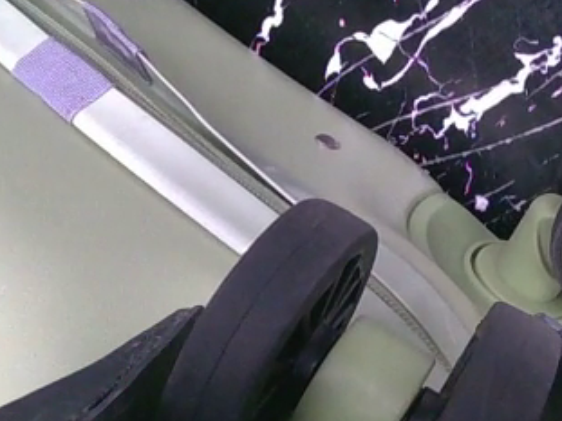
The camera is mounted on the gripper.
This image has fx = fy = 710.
Find the real distance, not the image one, between the surface at (362, 143) and the surface at (533, 414).
approximately 21.2 cm
Find the real distance, not the image one, between the surface at (521, 264) and the surface at (474, 31).
approximately 9.7 cm
Find the real distance, not the image one, between the surface at (259, 15) and the surface at (24, 371).
approximately 21.5 cm
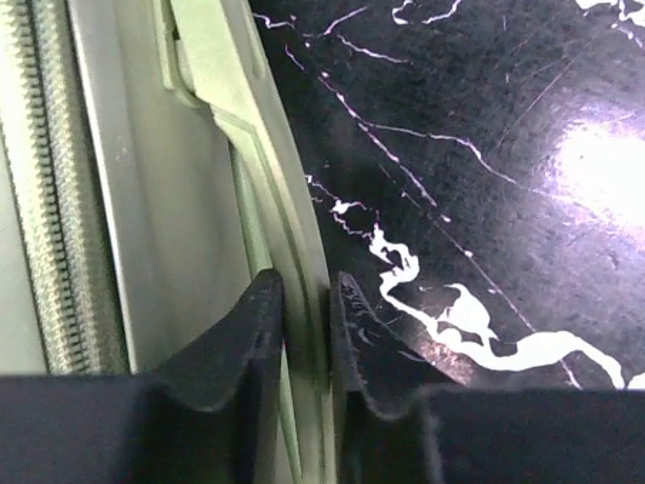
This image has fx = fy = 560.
Find the real distance, not the image one, between the surface at (9, 349) and the surface at (321, 87).
approximately 14.1 cm
Find the real distance, not the image one, between the surface at (574, 431) and the surface at (407, 54).
approximately 17.7 cm
Find the real distance, not the image one, between the surface at (300, 246) and the surface at (607, 116).
approximately 11.2 cm
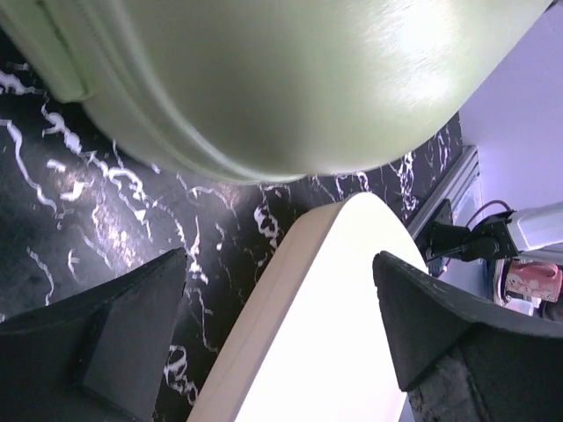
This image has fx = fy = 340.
Find the real distance, not the image one, between the surface at (509, 196) and the surface at (339, 352).
approximately 66.5 cm
Find the real distance, not the image one, between the surface at (460, 365) and the surface at (67, 390).
approximately 8.5 cm
Find the real distance, not the image one, between the surface at (291, 304) and the surface at (176, 403).
approximately 14.5 cm
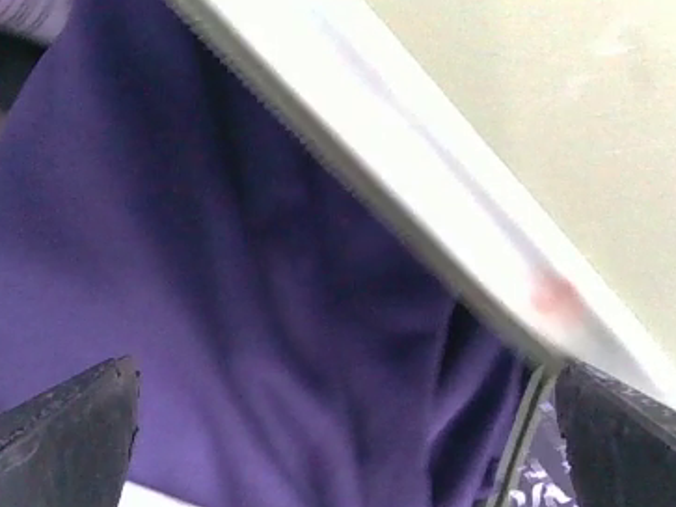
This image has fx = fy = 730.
Find the real distance, not the image one, between the surface at (587, 448) and the surface at (0, 310).
approximately 18.5 cm
Find the real distance, not the image one, between the surface at (103, 164) and the surface at (179, 62).
approximately 5.7 cm
Find the real distance, not the image one, between the surface at (51, 77) and the surface at (297, 241).
approximately 11.0 cm
